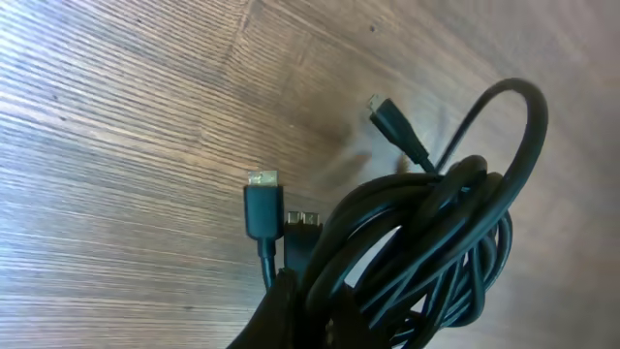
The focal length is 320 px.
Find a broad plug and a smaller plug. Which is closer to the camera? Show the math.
Broad plug: at (262, 203), depth: about 13.6 cm
Smaller plug: at (393, 122), depth: about 17.1 cm
Depths: 13.6 < 17.1
Answer: broad plug
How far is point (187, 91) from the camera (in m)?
0.162
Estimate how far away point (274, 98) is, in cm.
18.2
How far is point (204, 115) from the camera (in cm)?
16.9
